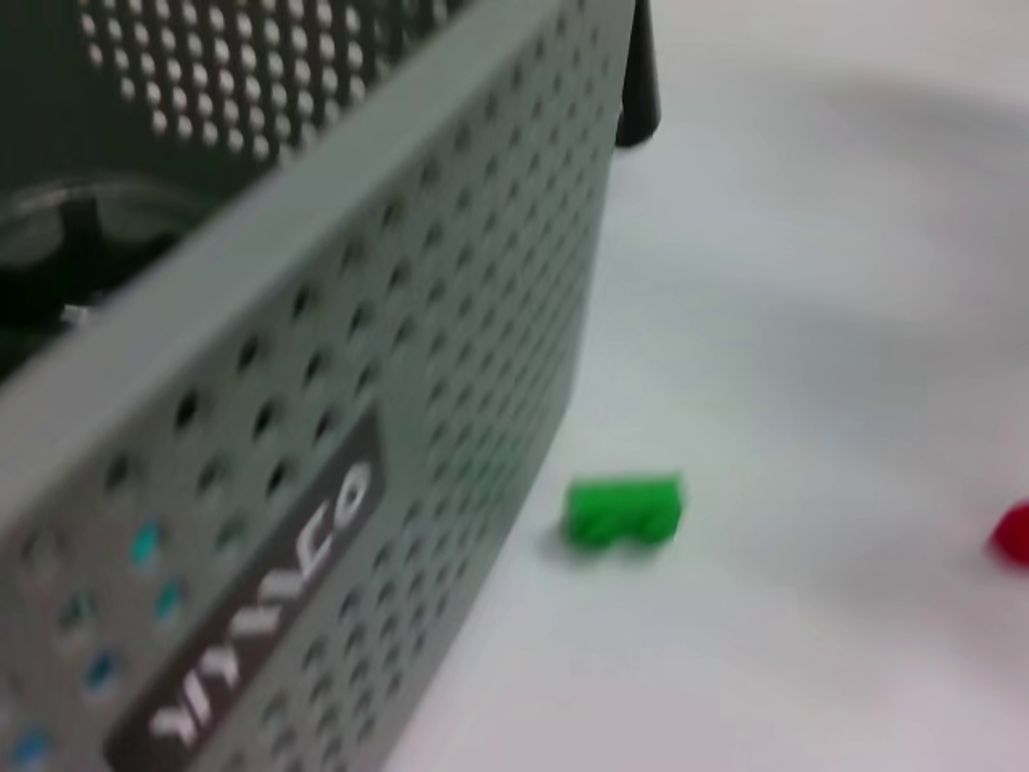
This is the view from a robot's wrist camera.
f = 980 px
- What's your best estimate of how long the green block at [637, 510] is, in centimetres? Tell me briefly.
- At full length, the green block at [637, 510] measures close to 3.1 cm.
